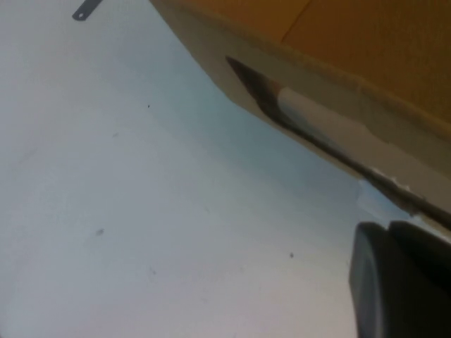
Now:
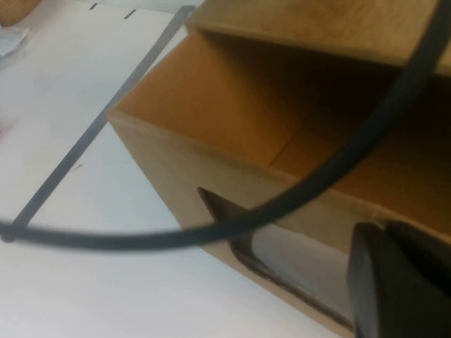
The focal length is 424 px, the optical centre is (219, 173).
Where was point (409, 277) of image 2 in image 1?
on the gripper
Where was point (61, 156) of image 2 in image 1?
out of view
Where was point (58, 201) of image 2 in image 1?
out of view
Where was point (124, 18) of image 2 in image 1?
out of view
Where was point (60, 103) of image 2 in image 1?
out of view
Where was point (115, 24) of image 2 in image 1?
out of view
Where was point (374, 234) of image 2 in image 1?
on the gripper
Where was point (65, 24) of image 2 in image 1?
out of view
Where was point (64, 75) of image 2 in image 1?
out of view
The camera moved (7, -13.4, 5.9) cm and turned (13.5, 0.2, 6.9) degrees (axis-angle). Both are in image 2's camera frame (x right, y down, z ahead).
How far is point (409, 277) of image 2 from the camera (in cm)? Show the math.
Match in image 1: it moves with the camera, so can't triangulate
Depth ≈ 7.2 cm
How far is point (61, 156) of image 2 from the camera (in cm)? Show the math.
Match in image 1: out of view, so can't triangulate
Depth ≈ 65.8 cm
